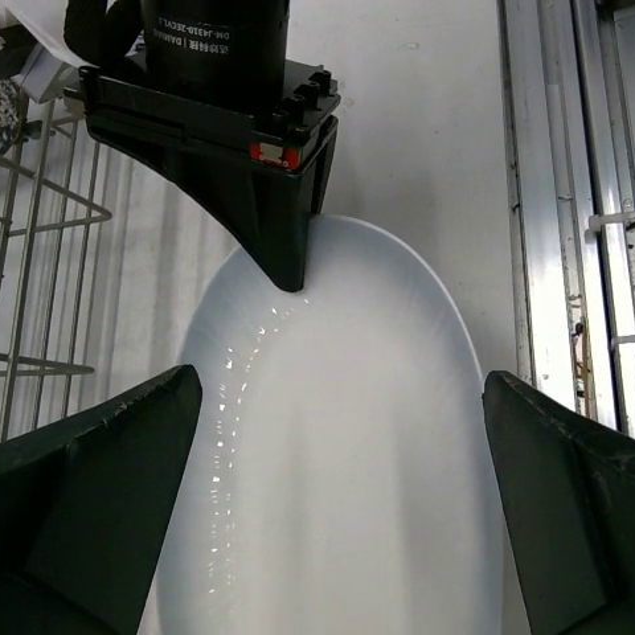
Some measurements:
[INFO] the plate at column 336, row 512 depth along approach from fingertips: 2.1 centimetres
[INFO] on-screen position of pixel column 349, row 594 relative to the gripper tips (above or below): below
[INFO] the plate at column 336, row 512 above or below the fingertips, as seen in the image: below
